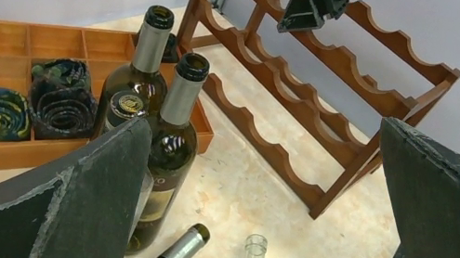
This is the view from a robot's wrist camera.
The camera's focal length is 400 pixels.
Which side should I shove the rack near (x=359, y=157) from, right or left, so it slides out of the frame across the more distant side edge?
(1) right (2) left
1
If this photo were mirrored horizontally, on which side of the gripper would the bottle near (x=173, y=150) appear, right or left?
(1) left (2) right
2
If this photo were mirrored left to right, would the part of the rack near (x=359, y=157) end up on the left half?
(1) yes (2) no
1
